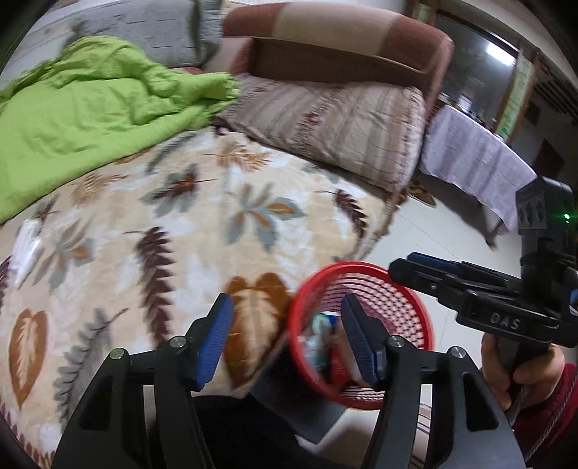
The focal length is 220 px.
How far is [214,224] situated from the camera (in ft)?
1.07

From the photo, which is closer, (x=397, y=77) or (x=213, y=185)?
(x=213, y=185)

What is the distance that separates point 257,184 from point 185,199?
142 millimetres

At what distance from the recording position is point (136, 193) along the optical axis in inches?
13.87

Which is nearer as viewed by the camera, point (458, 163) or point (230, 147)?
point (230, 147)

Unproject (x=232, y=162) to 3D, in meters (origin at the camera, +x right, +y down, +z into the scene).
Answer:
(-0.116, -0.163, 0.438)

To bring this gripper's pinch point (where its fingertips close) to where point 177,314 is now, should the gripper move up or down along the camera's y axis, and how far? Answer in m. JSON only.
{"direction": "down", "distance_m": 0.050}

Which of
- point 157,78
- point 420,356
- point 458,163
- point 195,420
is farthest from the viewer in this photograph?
point 458,163

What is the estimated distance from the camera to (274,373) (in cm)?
33.5

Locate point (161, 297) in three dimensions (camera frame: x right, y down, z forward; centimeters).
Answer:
(-15.1, 6.8, 22.9)

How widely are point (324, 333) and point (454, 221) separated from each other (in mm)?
1643

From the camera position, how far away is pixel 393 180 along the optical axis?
0.45m

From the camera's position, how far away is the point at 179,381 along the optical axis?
55mm

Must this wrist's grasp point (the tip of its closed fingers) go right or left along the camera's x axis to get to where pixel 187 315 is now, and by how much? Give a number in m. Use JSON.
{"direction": "left", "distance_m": 0.114}

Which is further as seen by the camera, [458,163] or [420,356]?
[458,163]

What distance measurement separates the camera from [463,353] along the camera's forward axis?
59 millimetres

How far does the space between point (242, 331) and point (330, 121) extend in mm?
516

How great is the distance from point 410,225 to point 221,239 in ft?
4.00

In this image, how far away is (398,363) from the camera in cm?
6.1

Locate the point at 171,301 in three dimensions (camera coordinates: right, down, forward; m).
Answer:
(-0.137, 0.073, 0.229)

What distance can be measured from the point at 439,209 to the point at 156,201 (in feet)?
5.82

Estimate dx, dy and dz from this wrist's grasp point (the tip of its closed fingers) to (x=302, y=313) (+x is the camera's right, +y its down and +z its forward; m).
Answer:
(0.017, 0.054, 0.129)

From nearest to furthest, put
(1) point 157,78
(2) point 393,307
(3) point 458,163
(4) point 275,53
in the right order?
(2) point 393,307 < (1) point 157,78 < (4) point 275,53 < (3) point 458,163

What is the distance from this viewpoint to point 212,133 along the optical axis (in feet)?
1.88

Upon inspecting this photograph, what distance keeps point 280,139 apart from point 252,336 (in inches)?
19.01

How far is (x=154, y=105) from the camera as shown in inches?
18.86

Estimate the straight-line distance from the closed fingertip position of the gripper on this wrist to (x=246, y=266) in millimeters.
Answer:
169
